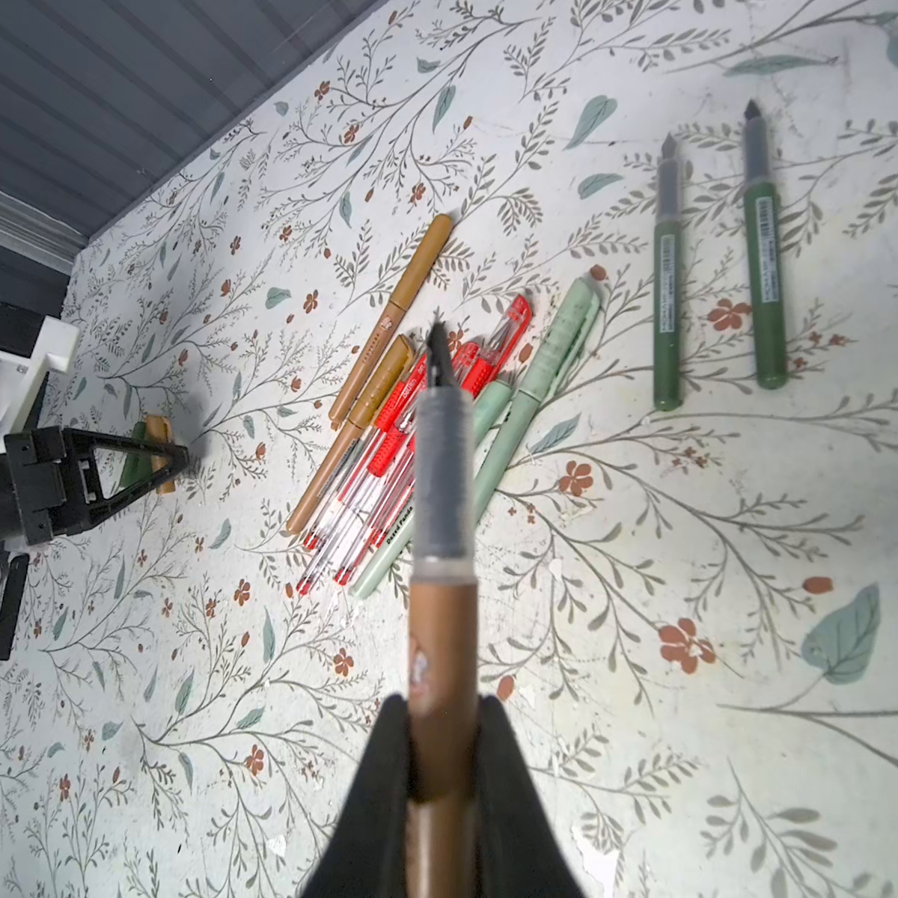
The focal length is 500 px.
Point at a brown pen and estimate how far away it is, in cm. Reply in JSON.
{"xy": [438, 229], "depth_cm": 30.3}
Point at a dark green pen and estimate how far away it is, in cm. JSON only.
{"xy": [763, 203], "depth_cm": 20.2}
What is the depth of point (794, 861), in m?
0.16
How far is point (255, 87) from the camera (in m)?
0.53
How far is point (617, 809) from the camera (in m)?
0.20
